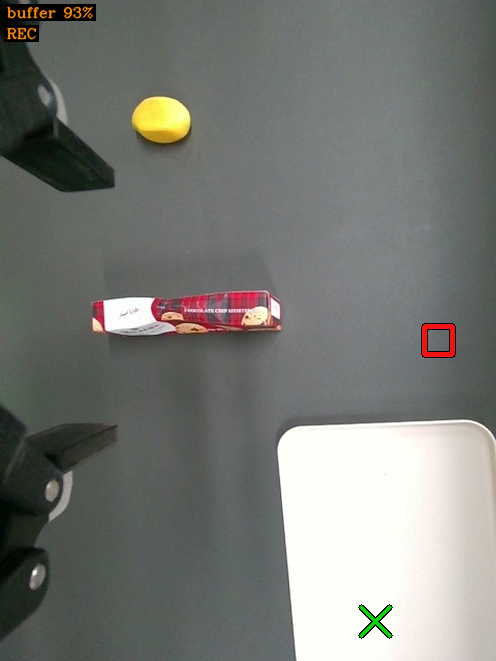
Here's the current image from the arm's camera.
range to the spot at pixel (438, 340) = 0.51 m
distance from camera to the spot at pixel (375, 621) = 0.53 m
